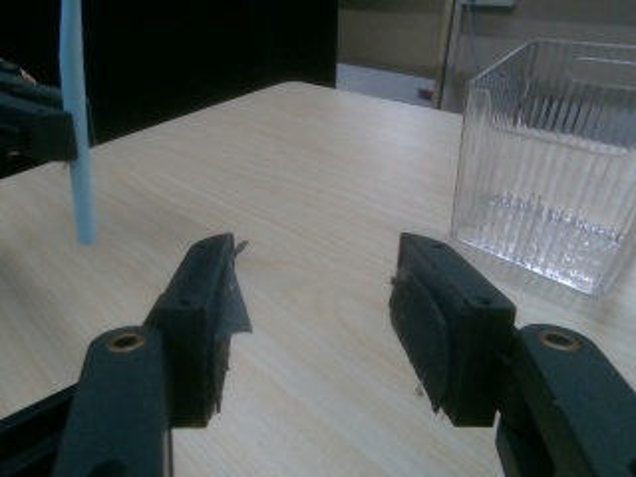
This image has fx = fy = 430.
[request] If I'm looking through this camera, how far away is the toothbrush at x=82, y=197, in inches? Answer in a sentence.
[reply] Seen from the camera, the toothbrush at x=82, y=197 lies at a depth of 7.9 inches.
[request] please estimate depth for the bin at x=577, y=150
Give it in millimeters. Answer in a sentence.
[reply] The camera is separated from the bin at x=577, y=150 by 230 millimeters.
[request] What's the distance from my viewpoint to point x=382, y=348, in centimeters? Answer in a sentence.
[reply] The distance between the lens and point x=382, y=348 is 23.5 centimeters.
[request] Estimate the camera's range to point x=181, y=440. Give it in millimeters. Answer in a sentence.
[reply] The distance between the lens and point x=181, y=440 is 191 millimeters.
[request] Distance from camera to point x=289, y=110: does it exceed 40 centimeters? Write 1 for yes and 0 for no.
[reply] 1
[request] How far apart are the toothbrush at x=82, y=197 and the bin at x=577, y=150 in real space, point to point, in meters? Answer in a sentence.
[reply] The direct distance between the toothbrush at x=82, y=197 and the bin at x=577, y=150 works out to 0.249 meters.
